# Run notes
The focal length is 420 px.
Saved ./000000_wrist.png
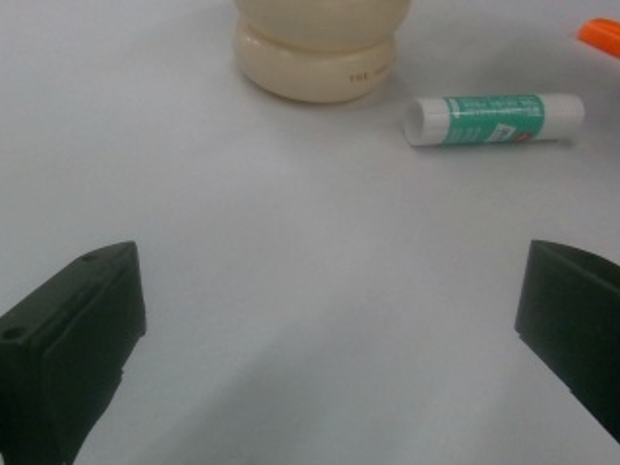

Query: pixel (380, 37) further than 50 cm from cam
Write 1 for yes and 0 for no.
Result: 0
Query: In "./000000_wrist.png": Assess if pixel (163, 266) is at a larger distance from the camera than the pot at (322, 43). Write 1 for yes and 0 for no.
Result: 0
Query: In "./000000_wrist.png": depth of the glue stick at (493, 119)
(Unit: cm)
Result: Around 22.7 cm.
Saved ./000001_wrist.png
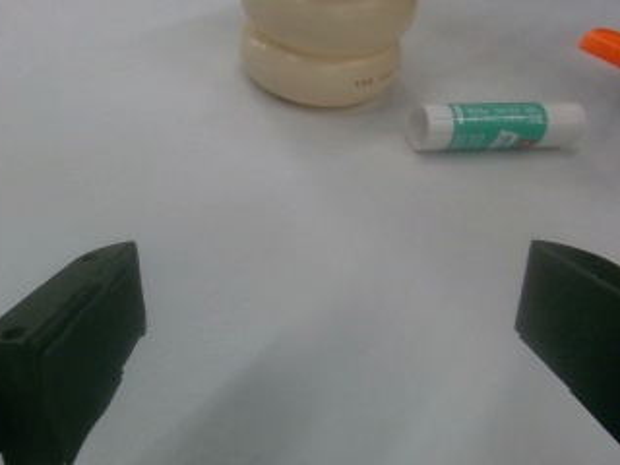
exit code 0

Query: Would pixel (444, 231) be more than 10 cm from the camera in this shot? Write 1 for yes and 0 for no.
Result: 1
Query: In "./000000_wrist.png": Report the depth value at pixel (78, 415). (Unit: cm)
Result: Roughly 6.4 cm from the viewpoint.
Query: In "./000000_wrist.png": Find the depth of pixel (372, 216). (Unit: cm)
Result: Estimated at 19.7 cm.
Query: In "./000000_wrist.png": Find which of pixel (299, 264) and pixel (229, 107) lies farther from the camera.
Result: Looks like pixel (229, 107).
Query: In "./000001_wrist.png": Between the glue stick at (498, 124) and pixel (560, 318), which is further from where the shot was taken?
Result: That would be the glue stick at (498, 124).
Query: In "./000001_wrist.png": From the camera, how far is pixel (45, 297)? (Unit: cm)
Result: Roughly 6.7 cm from the viewpoint.
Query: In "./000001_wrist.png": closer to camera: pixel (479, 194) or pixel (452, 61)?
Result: It's pixel (479, 194).
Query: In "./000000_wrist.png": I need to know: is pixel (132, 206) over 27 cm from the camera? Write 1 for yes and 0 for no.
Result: 0
